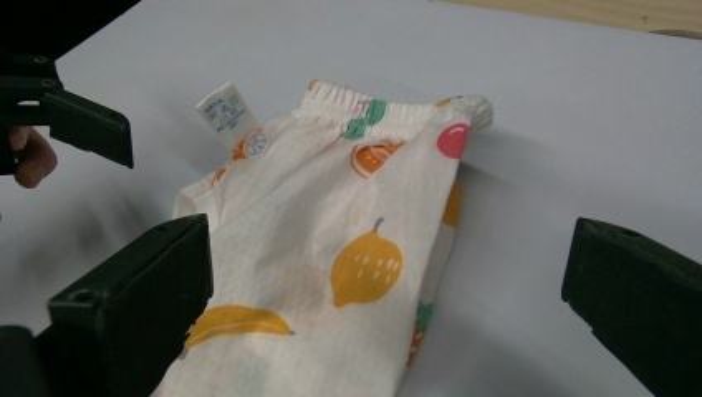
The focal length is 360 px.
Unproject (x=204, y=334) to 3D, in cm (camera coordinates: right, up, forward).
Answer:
(-6.0, -5.6, 14.8)

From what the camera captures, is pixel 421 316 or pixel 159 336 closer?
pixel 159 336

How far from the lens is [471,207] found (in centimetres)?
16.1

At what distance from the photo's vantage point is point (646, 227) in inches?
5.26

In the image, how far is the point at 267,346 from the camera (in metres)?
0.147

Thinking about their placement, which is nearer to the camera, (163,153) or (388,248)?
(388,248)

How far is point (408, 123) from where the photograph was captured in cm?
17.2

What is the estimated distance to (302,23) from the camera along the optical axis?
30.7cm

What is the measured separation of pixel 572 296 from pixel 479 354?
56 millimetres

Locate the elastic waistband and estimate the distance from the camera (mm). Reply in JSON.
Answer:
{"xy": [389, 108], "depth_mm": 178}

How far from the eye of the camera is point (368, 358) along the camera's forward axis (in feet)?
0.440

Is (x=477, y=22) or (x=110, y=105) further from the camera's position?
(x=110, y=105)

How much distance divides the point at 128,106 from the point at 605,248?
0.362 metres

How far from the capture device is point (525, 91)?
0.622 ft

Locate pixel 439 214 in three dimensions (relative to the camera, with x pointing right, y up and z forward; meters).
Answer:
(0.032, -0.006, 0.129)

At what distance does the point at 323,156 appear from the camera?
16.5 cm

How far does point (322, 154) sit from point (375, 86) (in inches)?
3.34

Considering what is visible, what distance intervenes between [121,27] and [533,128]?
49.6cm
